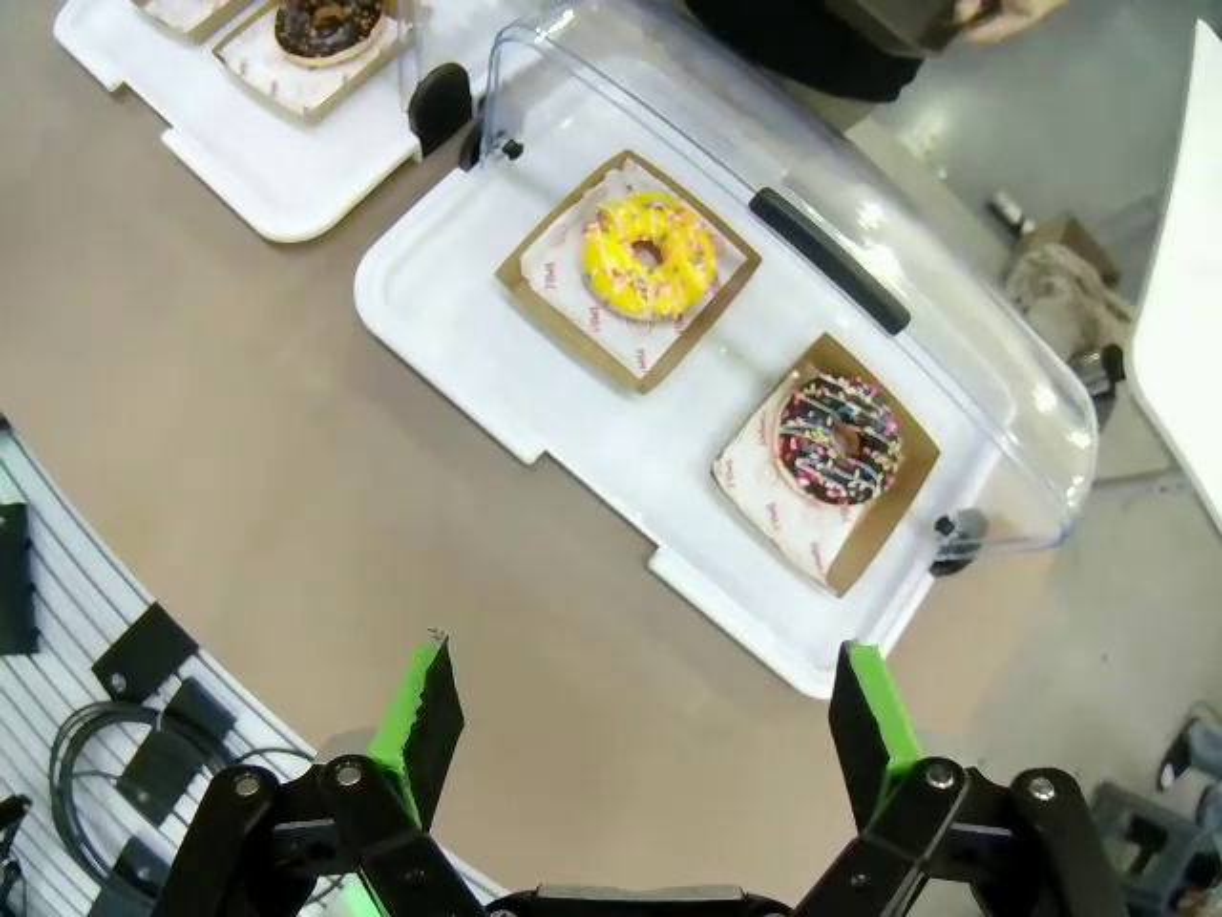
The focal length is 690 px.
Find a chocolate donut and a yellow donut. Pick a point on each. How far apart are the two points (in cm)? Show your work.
Chocolate donut: at (837, 430), depth ≈ 46.5 cm
Yellow donut: at (652, 228), depth ≈ 45.6 cm
Offset in the image plane ≈ 19.1 cm
Depth offset = 46.5 − 45.6 = 0.9 cm
Distance = √(offset in the image plane² + depth offset²) = √(19.1² + 0.9²) = 19.1 cm
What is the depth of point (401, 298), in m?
0.446
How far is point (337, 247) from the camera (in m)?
0.452
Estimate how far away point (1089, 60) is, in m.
1.795
